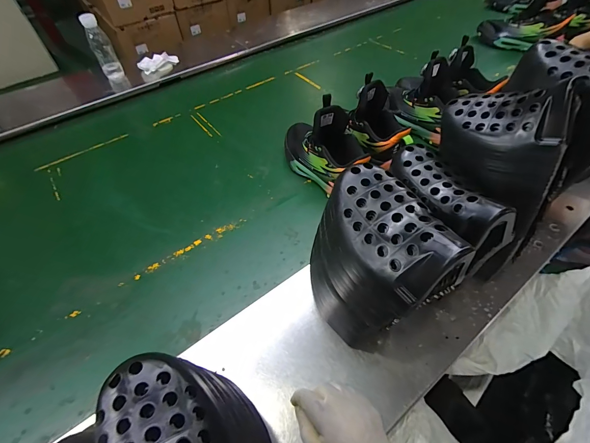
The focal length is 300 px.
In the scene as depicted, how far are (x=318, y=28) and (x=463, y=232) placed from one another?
3.851 ft

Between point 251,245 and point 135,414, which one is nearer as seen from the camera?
point 135,414

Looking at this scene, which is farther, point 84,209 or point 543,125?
point 84,209

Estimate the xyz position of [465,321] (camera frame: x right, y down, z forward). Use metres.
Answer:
(0.249, 0.145, 0.450)

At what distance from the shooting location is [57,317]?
1.637 ft

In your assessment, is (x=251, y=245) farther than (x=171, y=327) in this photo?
Yes

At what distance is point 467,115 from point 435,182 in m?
0.098

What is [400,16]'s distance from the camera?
1.197 metres

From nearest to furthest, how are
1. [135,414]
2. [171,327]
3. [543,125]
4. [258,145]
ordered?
[135,414], [543,125], [171,327], [258,145]

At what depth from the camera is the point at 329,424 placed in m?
0.331

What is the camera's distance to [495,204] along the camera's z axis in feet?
0.970

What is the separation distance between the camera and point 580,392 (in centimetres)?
51.8

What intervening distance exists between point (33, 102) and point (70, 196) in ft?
1.268

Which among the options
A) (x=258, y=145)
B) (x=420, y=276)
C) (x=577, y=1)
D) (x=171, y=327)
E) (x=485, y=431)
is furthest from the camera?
(x=577, y=1)

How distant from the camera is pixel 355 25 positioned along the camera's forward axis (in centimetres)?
119.3

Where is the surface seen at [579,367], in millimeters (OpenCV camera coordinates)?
(532, 271, 582)

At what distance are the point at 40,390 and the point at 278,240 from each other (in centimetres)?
41.7

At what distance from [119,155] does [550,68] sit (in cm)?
88.9

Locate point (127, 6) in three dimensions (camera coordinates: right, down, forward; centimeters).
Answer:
(-116.2, -149.0, 199.0)

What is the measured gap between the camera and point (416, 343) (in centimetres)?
43.2

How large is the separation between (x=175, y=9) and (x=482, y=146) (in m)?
2.703

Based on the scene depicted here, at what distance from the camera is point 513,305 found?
56.7cm

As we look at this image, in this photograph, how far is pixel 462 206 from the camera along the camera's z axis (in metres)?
0.309
